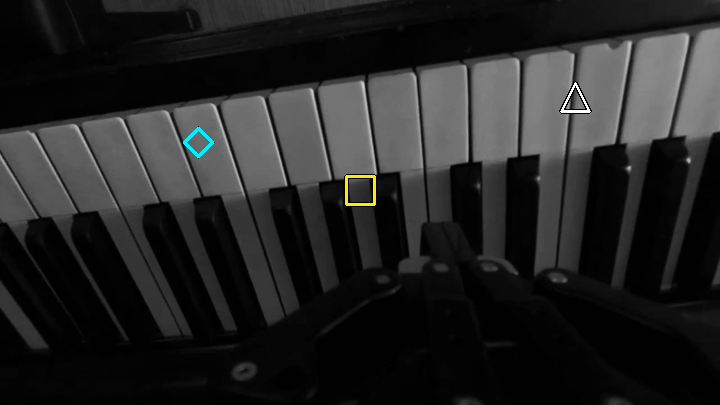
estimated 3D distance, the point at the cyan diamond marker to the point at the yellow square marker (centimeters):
8.4
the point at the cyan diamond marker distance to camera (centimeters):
20.4
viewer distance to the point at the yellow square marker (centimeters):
21.4
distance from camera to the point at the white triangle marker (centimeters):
18.9
